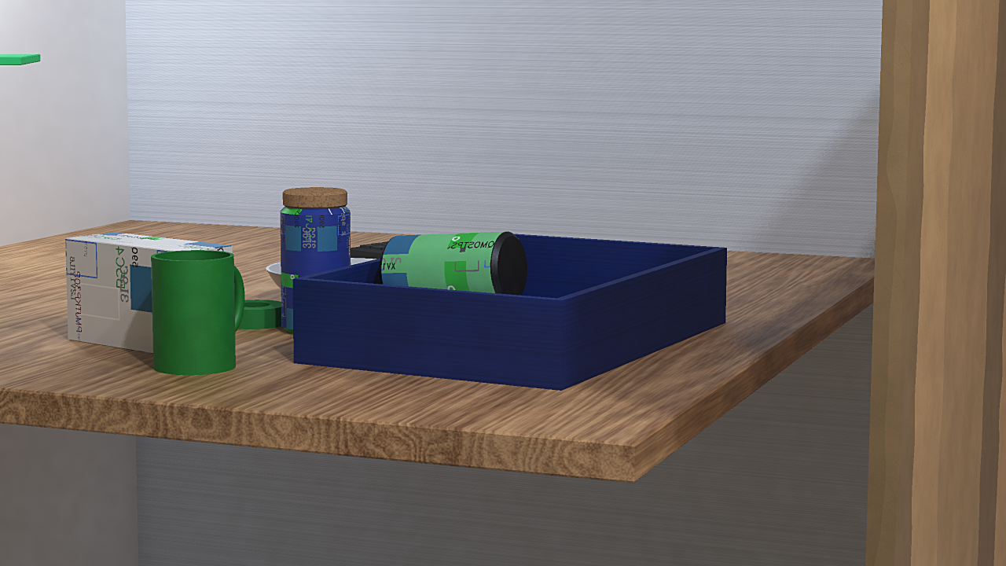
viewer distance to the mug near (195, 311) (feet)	5.7
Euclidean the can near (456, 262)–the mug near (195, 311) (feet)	0.8
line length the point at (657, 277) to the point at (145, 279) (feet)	1.5
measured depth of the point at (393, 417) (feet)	5.1
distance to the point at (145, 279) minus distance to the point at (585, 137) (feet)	-2.5
